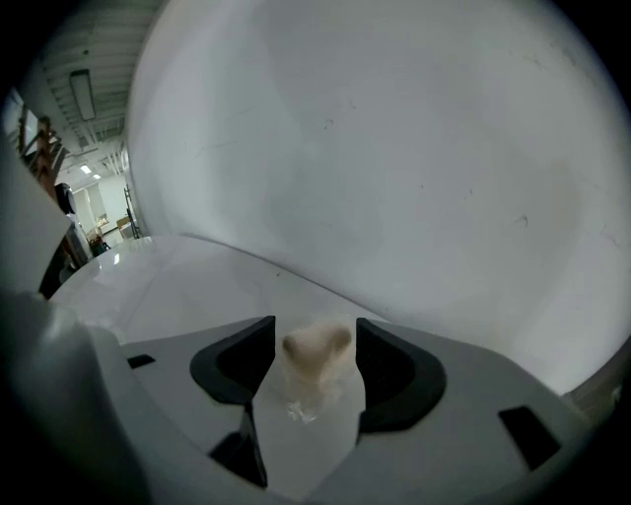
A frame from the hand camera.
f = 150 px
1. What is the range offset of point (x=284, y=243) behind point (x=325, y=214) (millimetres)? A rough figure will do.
Around 48 mm, I think.
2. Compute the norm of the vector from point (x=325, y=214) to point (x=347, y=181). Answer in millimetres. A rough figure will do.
It's about 36 mm.
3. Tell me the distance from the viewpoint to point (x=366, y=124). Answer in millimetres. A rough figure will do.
It's about 87 mm away.
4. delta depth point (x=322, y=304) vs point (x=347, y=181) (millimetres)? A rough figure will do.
It's 54 mm deeper.
